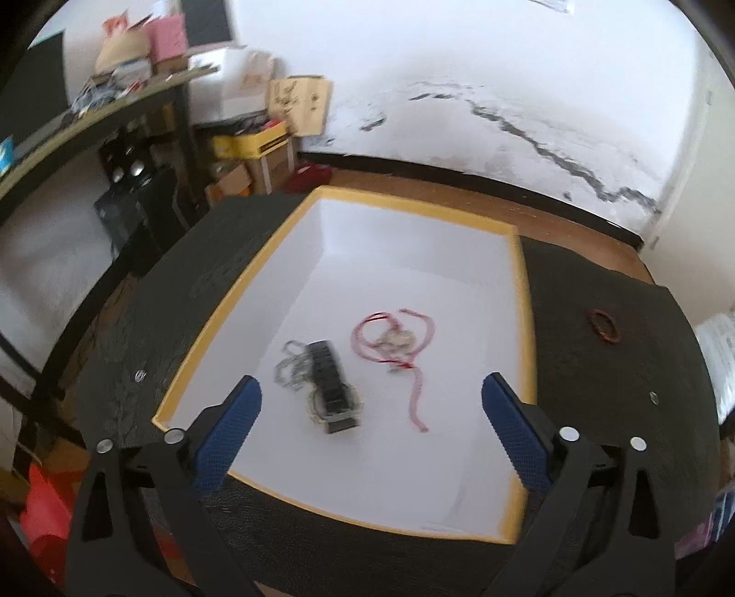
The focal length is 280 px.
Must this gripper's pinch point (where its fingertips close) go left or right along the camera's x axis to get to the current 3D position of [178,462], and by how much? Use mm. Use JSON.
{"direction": "left", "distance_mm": 50}

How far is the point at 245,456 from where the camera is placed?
0.217 meters

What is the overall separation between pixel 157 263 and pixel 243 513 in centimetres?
41.0

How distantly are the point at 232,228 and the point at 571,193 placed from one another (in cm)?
177.3

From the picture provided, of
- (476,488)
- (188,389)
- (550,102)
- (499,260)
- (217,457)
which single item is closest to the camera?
(217,457)

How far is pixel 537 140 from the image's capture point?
116.2 cm

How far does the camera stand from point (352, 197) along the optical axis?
1.067 ft

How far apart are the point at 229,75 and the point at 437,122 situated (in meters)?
1.058

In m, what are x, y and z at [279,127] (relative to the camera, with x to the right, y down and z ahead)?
(-0.412, -0.790, 1.094)

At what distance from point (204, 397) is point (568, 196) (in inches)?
74.60

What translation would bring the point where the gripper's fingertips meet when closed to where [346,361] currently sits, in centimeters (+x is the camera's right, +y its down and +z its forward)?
(-2.4, 3.3, 16.2)

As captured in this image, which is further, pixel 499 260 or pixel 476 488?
pixel 499 260

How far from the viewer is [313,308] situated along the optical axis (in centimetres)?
33.7

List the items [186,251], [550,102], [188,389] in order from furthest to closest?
[550,102]
[186,251]
[188,389]

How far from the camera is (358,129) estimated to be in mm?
1393

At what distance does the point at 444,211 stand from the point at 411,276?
0.105 meters

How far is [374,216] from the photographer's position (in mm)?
336

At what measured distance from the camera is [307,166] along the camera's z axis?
141.0 centimetres

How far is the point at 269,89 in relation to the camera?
3.774 feet

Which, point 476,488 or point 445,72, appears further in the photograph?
point 445,72

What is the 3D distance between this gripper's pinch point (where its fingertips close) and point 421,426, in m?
0.157

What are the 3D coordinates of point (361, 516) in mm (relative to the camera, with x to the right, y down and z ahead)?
(-6, 190, 190)

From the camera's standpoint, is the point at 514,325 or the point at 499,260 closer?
the point at 514,325

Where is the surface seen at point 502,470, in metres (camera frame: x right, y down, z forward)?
(0.130, 0.168, 0.215)

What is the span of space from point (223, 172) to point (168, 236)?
1.311 ft

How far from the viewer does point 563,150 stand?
3.744 feet

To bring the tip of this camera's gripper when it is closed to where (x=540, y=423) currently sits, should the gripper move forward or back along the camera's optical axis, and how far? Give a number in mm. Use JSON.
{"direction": "back", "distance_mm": 60}
